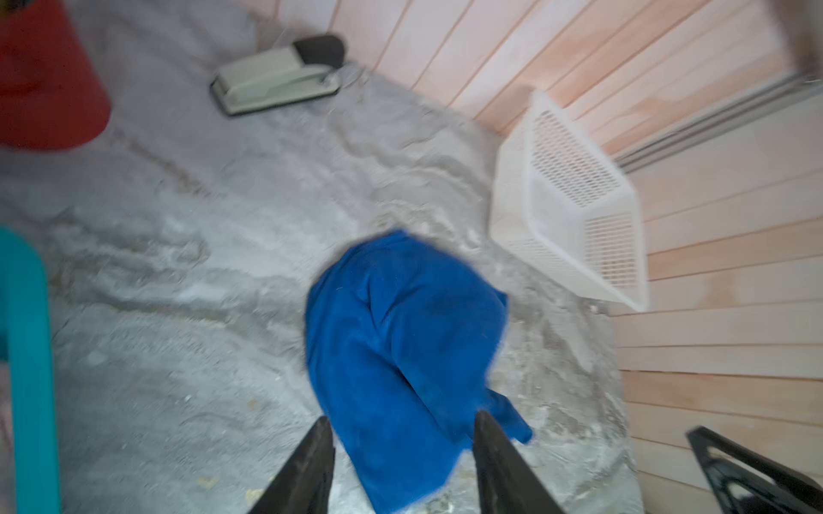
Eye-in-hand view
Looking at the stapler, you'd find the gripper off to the right in this shot.
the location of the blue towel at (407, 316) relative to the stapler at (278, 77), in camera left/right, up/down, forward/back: 0.14 m to the right, 0.24 m down and 0.01 m forward
